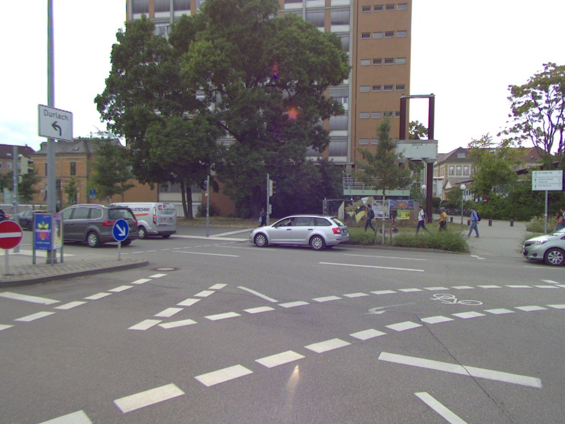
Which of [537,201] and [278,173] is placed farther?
[537,201]

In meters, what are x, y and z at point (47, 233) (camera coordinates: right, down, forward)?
(-10.12, 0.91, 16.60)

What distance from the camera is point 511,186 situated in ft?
152

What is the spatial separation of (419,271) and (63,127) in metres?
9.99

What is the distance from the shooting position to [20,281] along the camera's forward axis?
771 cm

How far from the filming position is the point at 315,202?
36.0 meters

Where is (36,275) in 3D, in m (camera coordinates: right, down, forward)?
(-5.08, 1.25, 7.94)

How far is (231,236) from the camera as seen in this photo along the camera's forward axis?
2223 centimetres

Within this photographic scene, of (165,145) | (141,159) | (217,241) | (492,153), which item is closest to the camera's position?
(217,241)

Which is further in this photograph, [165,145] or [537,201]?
[537,201]

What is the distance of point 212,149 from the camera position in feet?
92.9

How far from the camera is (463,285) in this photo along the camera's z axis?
837 cm

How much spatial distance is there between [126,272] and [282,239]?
8684mm

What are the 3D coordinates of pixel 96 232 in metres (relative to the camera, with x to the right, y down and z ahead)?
(-7.48, 0.79, 15.49)

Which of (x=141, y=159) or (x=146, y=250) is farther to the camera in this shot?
(x=141, y=159)

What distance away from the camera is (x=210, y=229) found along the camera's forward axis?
2625cm

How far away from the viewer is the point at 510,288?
8.11 meters

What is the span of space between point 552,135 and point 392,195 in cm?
2832

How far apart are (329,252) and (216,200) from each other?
105 feet

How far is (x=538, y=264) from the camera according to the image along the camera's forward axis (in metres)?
12.5

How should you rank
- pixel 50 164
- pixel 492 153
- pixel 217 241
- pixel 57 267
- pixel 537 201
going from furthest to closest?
1. pixel 50 164
2. pixel 492 153
3. pixel 537 201
4. pixel 217 241
5. pixel 57 267

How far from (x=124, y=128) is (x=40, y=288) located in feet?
82.9

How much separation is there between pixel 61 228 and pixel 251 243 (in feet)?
26.7
